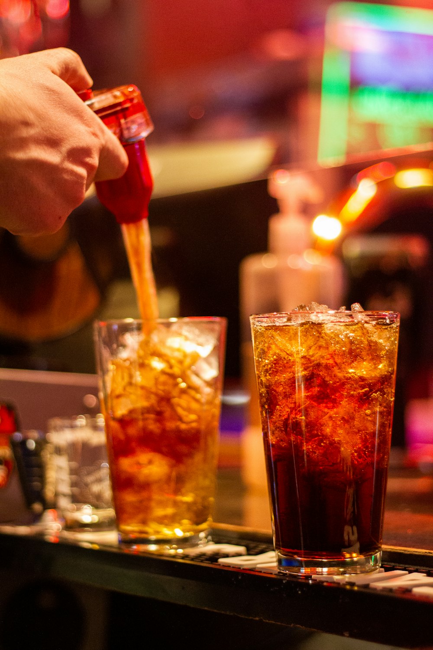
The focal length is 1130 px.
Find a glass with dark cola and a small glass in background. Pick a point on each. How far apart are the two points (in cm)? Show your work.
Glass with dark cola: pixel (326, 433), depth ~ 61.1 cm
Small glass in background: pixel (79, 473), depth ~ 77.9 cm
Offset in the image plane ~ 16.0 cm
Depth offset = 77.9 - 61.1 = 16.8 cm
Straight-line distance = sqrt(offset in the image plane**2 + depth offset**2) = sqrt(16.0**2 + 16.8**2) = 23.2 cm
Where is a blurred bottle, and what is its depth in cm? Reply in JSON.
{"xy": [281, 289], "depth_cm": 96.1}
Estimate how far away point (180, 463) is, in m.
0.70
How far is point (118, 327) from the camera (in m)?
0.71
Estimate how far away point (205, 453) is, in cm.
71.2
